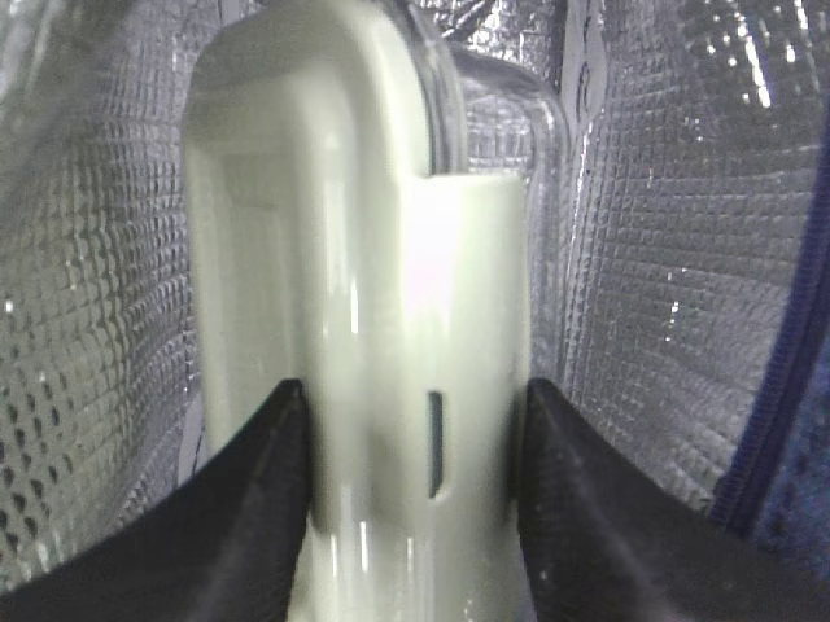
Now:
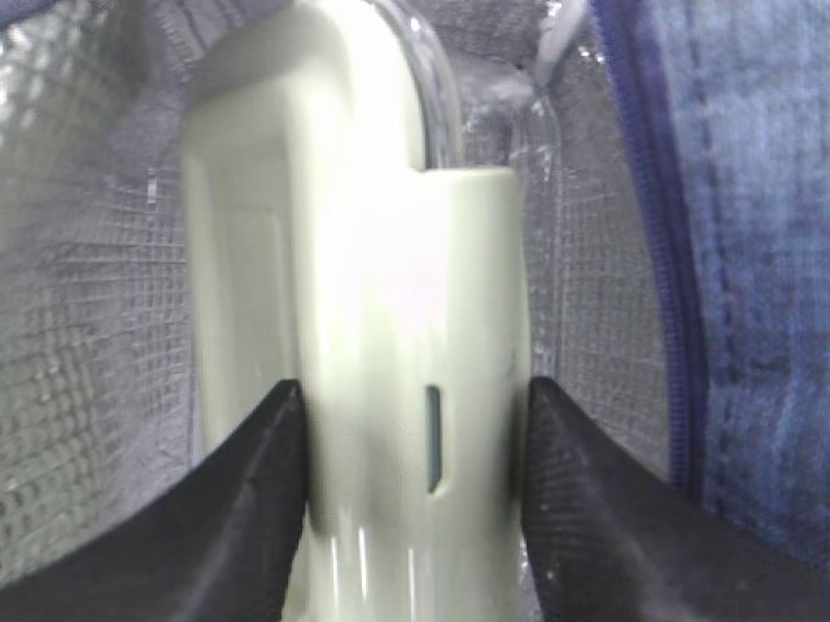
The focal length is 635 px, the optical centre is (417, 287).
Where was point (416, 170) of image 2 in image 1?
moved
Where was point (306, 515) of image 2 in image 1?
moved
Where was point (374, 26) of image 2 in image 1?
moved
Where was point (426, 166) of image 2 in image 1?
moved
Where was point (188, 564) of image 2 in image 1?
on the gripper
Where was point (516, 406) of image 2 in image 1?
on the gripper
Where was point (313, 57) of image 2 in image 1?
moved
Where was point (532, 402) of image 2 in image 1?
on the gripper
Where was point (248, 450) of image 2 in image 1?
on the gripper
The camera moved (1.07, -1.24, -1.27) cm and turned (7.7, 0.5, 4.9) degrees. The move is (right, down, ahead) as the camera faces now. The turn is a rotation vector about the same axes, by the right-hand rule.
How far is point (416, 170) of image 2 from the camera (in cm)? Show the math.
Same point in image 1: it moved, so can't triangulate
Estimated depth ≈ 9.8 cm
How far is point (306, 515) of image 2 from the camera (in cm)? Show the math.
Same point in image 1: it moved, so can't triangulate
Estimated depth ≈ 10.8 cm
